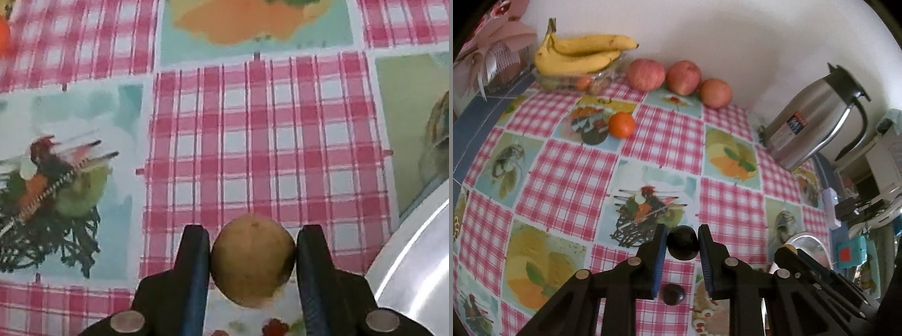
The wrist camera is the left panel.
| the small tan round fruit at (x=252, y=259) width | 23 millimeters |
